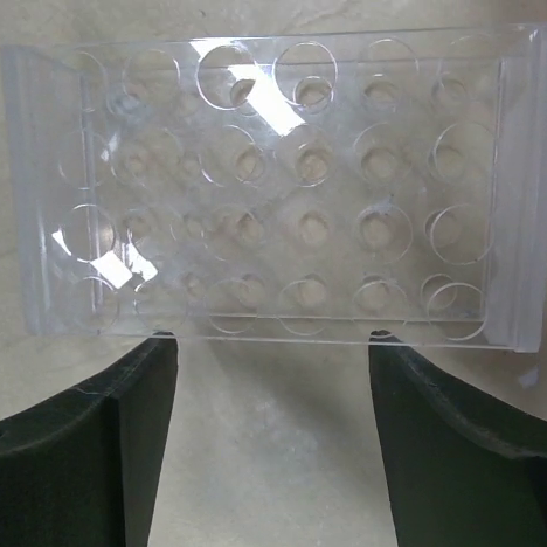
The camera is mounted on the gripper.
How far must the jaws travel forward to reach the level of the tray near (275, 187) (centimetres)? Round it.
4 cm.
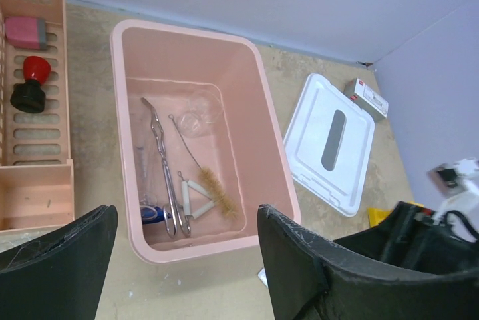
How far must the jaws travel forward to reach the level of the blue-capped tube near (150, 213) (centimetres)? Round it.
13 cm.
